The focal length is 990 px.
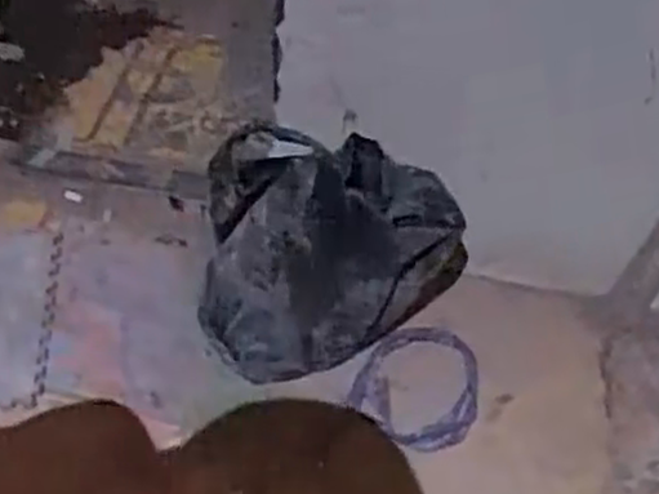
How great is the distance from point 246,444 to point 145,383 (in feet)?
0.516

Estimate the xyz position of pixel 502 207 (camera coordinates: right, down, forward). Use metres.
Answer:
(0.224, -0.052, 1.315)

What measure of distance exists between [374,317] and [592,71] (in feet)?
1.225

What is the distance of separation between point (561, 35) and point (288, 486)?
1.995 feet

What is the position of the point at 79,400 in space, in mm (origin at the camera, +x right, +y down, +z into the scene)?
(-317, 195, 1229)

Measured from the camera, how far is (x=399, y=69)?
1.187 m

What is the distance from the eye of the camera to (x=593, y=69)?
3.686 feet

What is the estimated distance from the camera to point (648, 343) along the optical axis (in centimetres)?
132.4

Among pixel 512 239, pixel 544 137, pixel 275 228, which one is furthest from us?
pixel 512 239

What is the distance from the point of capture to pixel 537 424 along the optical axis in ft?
4.100

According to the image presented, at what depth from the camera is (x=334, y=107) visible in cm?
123.4

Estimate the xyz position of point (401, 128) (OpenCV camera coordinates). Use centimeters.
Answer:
(9.0, -14.9, 125.3)

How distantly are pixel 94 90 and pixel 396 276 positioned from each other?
2.205 feet

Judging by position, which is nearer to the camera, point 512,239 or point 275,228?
point 275,228

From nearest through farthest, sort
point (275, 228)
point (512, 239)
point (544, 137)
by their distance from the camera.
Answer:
point (275, 228) < point (544, 137) < point (512, 239)

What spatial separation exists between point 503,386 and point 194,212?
47.7 cm

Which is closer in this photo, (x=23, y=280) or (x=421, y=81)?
(x=421, y=81)

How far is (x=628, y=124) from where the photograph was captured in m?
1.184

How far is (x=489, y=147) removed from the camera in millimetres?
1243

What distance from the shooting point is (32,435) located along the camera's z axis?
3.907ft

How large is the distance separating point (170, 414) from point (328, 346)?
0.706ft

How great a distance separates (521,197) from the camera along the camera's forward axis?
1300 mm

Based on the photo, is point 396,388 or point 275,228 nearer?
point 275,228
